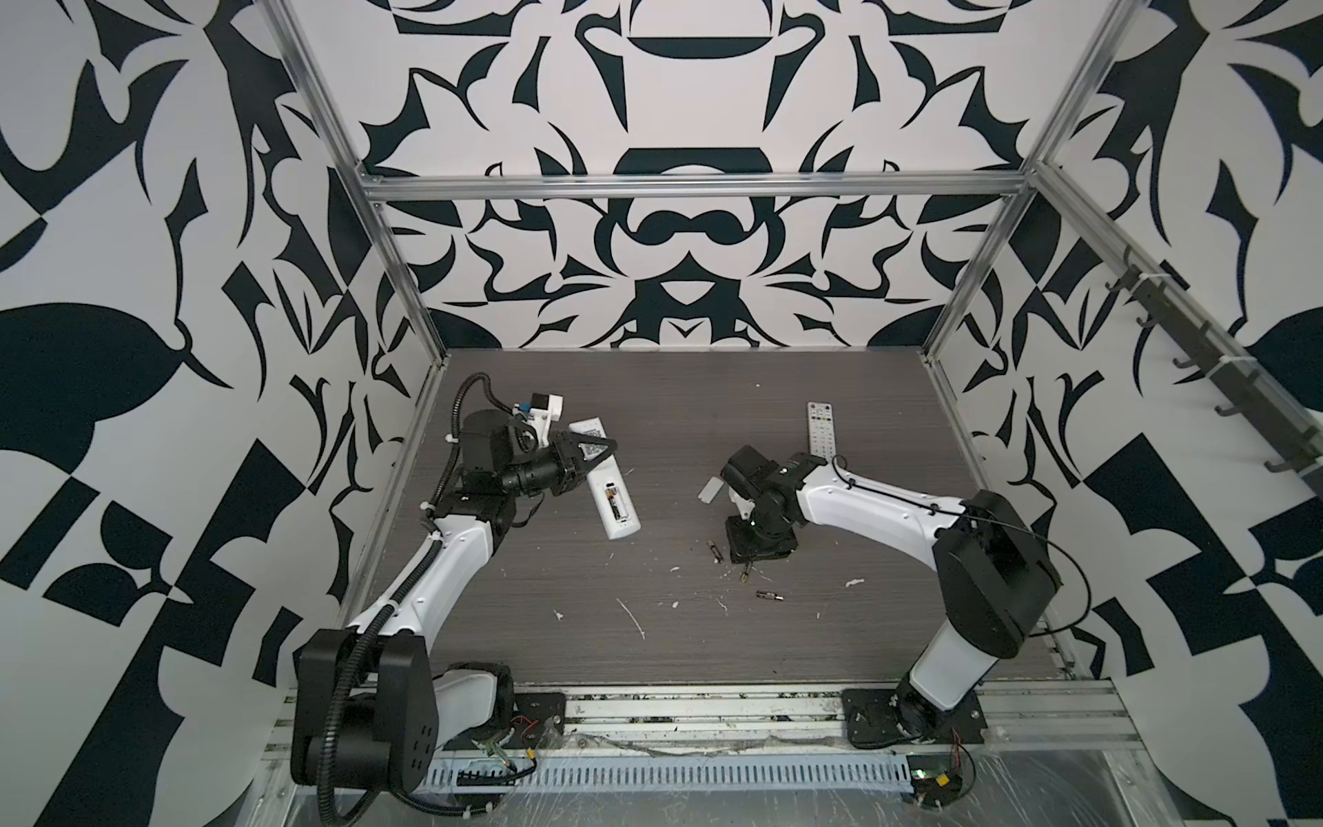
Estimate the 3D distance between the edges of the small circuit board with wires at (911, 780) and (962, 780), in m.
0.069
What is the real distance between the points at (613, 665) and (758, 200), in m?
0.854
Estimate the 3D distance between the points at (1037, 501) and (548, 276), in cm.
102.1
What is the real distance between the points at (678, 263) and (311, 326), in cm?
67.8
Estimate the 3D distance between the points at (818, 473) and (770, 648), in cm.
35.3
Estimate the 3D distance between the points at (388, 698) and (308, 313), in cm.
66.6
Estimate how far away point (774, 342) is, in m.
1.280
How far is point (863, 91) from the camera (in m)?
0.848
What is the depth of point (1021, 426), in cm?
97.4
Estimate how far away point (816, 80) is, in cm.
83.0
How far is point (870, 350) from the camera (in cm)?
126.2
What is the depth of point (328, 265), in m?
0.885
